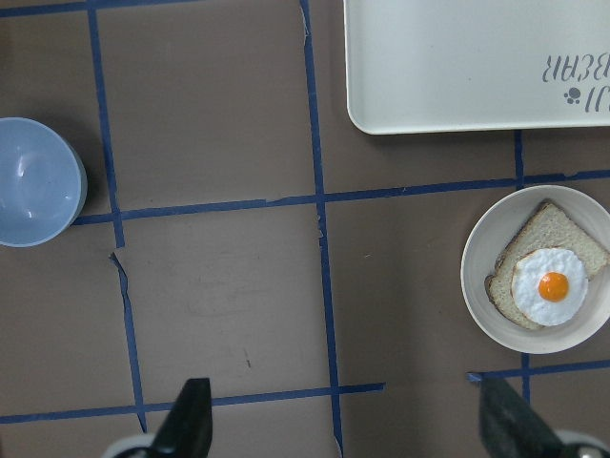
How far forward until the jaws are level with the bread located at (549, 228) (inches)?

14.1

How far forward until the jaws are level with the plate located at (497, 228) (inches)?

14.6

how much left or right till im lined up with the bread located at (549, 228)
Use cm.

right 26.5

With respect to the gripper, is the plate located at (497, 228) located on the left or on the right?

right

